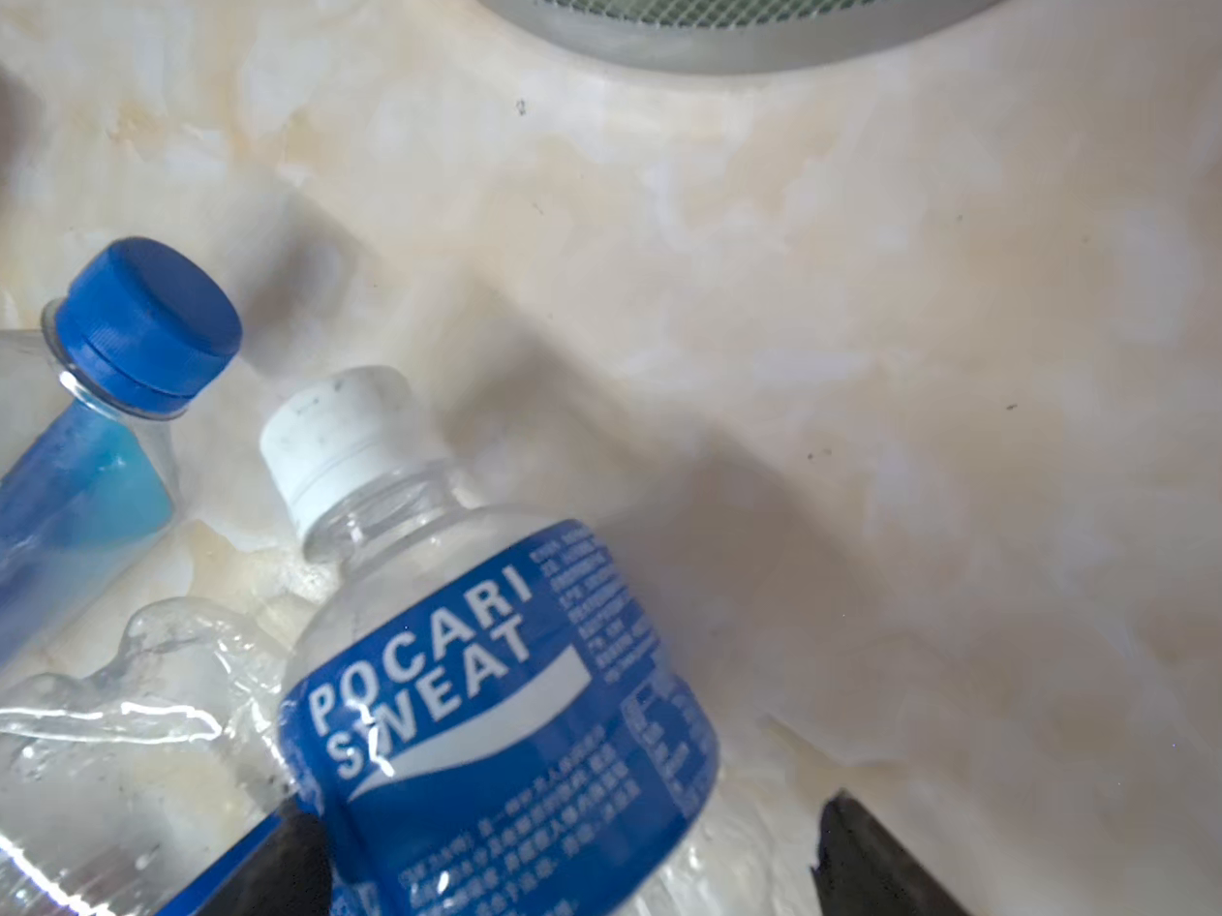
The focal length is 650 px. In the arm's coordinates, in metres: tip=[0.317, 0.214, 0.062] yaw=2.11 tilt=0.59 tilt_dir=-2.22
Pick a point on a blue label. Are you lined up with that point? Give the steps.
Blue label: at (504, 740)
Spot straight below the gripper: (564, 837)
Error right in the image ≈ -0.006 m
Error up in the image ≈ 0.016 m
Image right, in the arm's axes = (cos(yaw), sin(yaw)) = (cos(2.11), sin(2.11)) = (-0.513, 0.858)
Image up, in the arm's axes = (-sin(yaw), cos(yaw)) = (-0.858, -0.513)
Move = error right × image right + error up × image up = -0.006 × (-0.513, 0.858) + 0.016 × (-0.858, -0.513) = (-0.011, -0.013) m
Target = tip + move = (0.317, 0.214) + (-0.011, -0.013) = (0.306, 0.201) m
Length of the move = √((-0.011)² + (-0.013)²) = 0.017 m
Lined up (within 0.02 m)? 0.017 < 0.02, so yes
